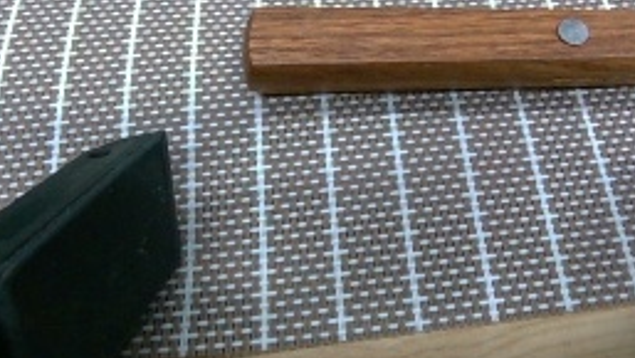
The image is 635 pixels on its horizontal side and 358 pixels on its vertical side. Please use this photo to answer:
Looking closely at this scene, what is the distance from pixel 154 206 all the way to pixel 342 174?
35 mm

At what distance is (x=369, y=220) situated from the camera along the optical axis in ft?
0.318

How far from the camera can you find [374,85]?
10.1cm

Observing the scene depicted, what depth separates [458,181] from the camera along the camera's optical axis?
9.8 centimetres

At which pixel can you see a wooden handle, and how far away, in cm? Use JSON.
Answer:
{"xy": [500, 50], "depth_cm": 9.5}

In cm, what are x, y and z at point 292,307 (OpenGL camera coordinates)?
(-0.4, -2.1, -9.3)

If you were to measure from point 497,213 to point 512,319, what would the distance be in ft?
0.061

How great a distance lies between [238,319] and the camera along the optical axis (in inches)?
3.67

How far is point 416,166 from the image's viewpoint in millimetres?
100

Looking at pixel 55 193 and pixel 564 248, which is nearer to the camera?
pixel 55 193

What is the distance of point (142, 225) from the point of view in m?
0.078

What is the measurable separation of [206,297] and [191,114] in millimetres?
36

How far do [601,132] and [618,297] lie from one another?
0.032 meters

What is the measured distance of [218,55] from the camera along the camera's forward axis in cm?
11.4

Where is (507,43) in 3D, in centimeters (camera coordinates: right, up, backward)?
(3.6, 2.5, -9.6)

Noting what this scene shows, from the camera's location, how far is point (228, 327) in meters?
0.093

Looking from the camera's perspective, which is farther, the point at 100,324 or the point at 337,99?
the point at 337,99
